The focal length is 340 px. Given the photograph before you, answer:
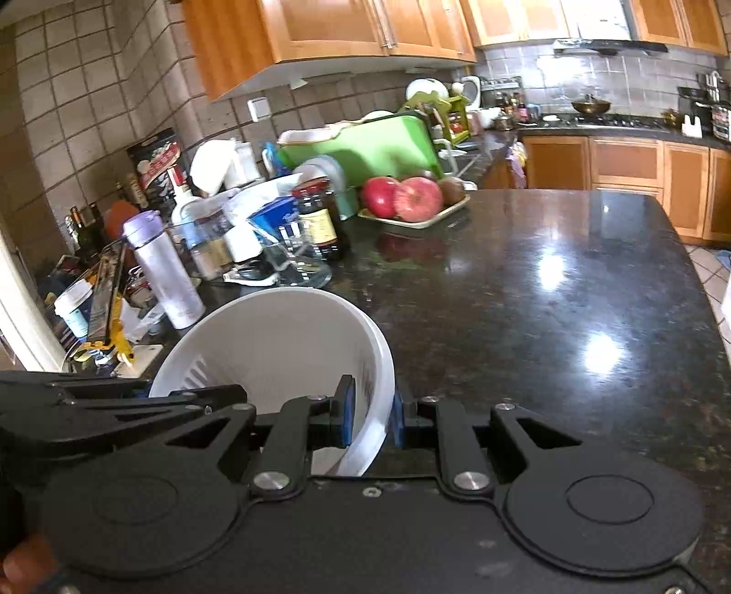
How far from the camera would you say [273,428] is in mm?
76

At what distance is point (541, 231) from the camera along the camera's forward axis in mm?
450

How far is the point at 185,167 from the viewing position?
0.99 metres

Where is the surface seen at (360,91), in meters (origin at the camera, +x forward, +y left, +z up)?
(1.496, 0.058, 1.070)

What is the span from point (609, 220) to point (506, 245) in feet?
0.62

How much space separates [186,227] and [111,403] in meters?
0.59

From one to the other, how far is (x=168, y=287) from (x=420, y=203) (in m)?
0.42

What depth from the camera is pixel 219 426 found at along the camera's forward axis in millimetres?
80

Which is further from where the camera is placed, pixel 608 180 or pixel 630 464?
pixel 608 180

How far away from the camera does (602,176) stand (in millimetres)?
1908

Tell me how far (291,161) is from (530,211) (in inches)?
24.18

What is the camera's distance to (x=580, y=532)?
0.04 m

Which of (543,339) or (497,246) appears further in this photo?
(497,246)

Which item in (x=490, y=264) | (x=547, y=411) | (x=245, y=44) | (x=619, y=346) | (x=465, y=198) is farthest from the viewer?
(x=245, y=44)

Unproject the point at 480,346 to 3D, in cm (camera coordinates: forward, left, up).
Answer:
(30.0, -10.0, -4.0)

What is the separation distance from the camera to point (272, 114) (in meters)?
1.10

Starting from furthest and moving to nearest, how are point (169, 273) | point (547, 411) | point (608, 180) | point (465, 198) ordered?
point (608, 180) → point (465, 198) → point (169, 273) → point (547, 411)

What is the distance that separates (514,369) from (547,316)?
0.08 meters

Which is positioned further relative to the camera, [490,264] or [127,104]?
[127,104]

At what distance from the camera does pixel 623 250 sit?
13.97 inches

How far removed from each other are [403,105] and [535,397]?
205.7 cm

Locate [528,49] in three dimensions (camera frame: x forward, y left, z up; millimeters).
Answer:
(2031, -1310, 2107)

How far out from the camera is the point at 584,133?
180.5cm
